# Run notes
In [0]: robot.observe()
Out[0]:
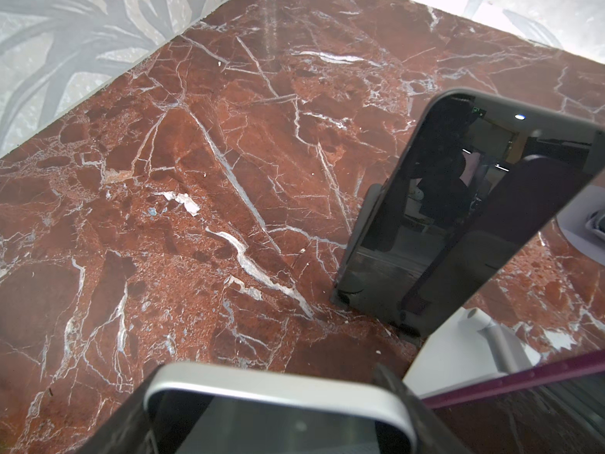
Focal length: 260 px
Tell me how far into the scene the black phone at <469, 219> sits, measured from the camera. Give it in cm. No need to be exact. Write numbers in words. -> Fifteen centimetres
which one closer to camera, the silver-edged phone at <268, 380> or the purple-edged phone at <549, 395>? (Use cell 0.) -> The silver-edged phone
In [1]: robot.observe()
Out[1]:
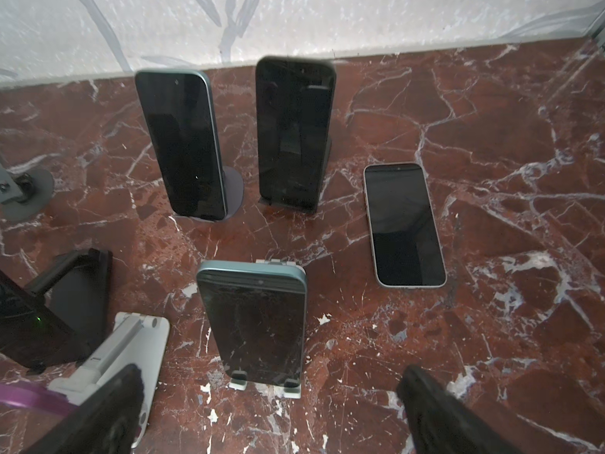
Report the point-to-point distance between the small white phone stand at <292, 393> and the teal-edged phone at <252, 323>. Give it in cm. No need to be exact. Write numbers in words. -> Ten centimetres
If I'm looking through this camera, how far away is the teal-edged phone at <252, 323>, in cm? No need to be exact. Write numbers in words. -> Eighteen centimetres
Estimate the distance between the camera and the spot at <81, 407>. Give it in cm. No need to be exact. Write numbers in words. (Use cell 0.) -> Eighteen centimetres
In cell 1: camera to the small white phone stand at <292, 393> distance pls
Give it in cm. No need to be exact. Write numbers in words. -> Twenty-four centimetres
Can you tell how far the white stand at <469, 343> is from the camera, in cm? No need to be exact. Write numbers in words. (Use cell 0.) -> Twenty-two centimetres
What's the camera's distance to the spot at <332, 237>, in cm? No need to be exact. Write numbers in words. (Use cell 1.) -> Thirty-two centimetres
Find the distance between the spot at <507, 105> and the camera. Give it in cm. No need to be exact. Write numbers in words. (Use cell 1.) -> Forty centimetres
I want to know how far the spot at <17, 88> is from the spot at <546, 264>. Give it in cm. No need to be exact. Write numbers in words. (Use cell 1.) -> Eighty-eight centimetres
